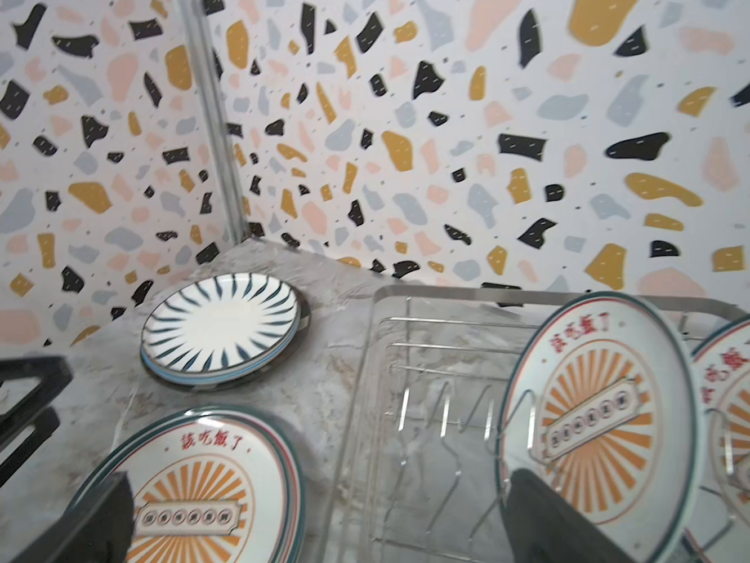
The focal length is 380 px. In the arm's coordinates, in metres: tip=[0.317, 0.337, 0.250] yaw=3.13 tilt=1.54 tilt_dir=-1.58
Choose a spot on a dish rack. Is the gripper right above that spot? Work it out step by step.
Dish rack: at (414, 552)
Spot straight below the gripper: below the image
Offset right in the image ≈ 0.051 m
Offset up in the image ≈ 0.102 m
Image right, in the arm's axes = (cos(yaw), sin(yaw)) = (cos(3.13), sin(3.13)) = (-1.000, 0.012)
Image up, in the arm's axes = (-sin(yaw), cos(yaw)) = (-0.012, -1.000)
Move = offset right × image right + offset up × image up = 0.051 × (-1.000, 0.012) + 0.102 × (-0.012, -1.000) = (-0.052, -0.101) m
Goal = tip + move = (0.317, 0.337) + (-0.052, -0.101) = (0.265, 0.236) m
Length of the move = √((-0.052)² + (-0.101)²) = 0.114 m
Lined up (within 0.02 m)? 0.114 ≥ 0.02, so no
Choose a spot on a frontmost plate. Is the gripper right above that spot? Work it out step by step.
Frontmost plate: at (605, 367)
Spot straight below the gripper: below the image
Offset right in the image ≈ 0.184 m
Offset up in the image ≈ 0.135 m
Image right, in the arm's axes = (cos(yaw), sin(yaw)) = (cos(3.13), sin(3.13)) = (-1.000, 0.012)
Image up, in the arm's axes = (-sin(yaw), cos(yaw)) = (-0.012, -1.000)
Move = offset right × image right + offset up × image up = 0.184 × (-1.000, 0.012) + 0.135 × (-0.012, -1.000) = (-0.186, -0.133) m
Goal = tip + move = (0.317, 0.337) + (-0.186, -0.133) = (0.131, 0.204) m
Length of the move = √((-0.186)² + (-0.133)²) = 0.229 m
Lined up (within 0.02 m)? 0.229 ≥ 0.02, so no
